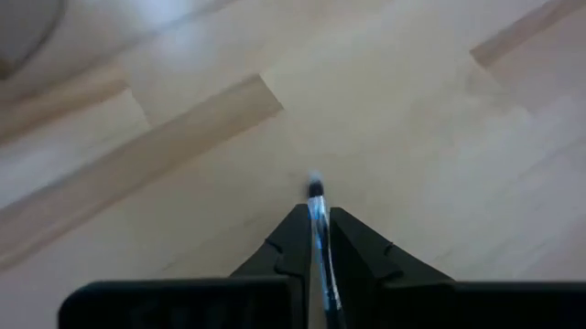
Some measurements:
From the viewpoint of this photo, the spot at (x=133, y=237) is 112 millimetres away.
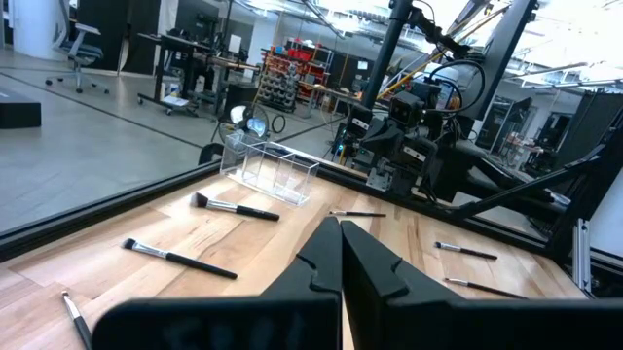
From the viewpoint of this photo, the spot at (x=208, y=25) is 3444 millimetres away.
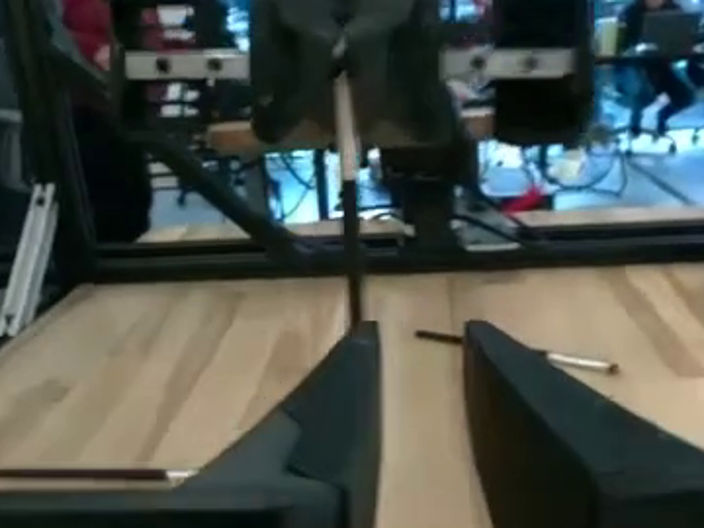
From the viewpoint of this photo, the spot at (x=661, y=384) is 409 millimetres away.
